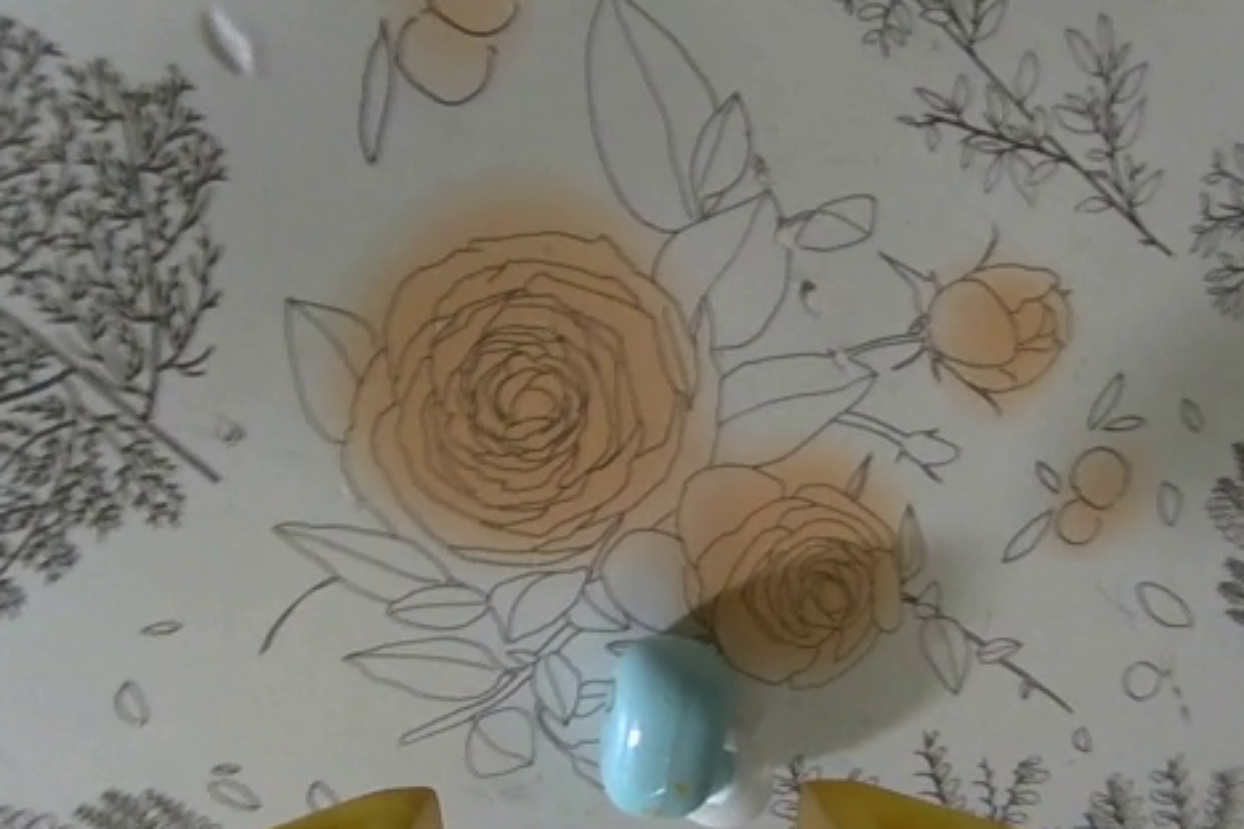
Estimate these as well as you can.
1. For a two-finger grasp, how wide is the single teal earbud?
Options: 4.2 centimeters | 2.5 centimeters | 1.5 centimeters
1.5 centimeters
